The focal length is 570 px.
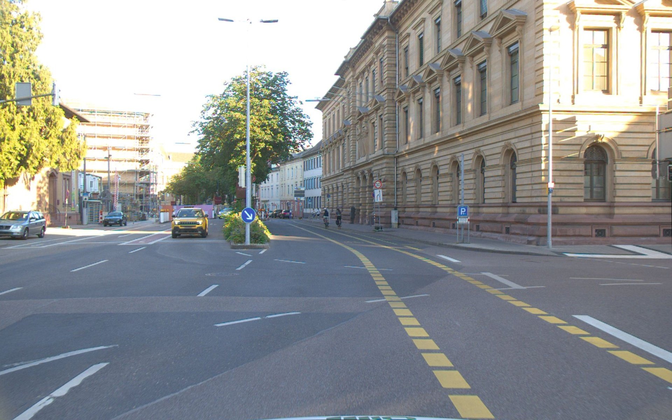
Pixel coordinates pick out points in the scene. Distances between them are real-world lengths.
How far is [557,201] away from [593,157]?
152 inches

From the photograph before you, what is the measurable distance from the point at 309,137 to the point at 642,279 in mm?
25052

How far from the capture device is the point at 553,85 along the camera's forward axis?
24.7 meters

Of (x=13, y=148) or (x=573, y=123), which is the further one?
(x=13, y=148)

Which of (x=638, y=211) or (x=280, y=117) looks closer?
(x=638, y=211)

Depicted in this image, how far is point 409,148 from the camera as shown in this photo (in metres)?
43.2

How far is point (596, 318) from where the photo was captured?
8.29m

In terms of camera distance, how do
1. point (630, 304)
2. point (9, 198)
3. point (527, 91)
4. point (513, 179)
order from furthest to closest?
point (9, 198) > point (513, 179) > point (527, 91) > point (630, 304)

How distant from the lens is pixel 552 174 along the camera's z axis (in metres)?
24.6

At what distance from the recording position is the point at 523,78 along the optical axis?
26423 millimetres

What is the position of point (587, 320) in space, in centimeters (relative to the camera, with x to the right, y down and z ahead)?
(357, 157, 820)

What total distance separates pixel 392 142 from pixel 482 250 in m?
23.4

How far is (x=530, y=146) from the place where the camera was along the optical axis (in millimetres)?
25513

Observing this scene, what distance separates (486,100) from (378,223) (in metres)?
19.9

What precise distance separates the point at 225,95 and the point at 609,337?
101ft

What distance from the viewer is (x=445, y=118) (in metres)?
36.2

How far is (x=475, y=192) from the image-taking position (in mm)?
31569

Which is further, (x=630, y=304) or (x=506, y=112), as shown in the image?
(x=506, y=112)

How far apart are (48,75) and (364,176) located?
2857 cm

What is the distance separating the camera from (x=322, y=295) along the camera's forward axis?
404 inches

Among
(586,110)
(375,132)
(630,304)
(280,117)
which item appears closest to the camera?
(630,304)

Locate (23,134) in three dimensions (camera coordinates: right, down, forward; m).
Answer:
(-21.21, -4.60, 37.69)

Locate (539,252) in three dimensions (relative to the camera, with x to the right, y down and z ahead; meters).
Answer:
(7.79, 1.72, 22.26)
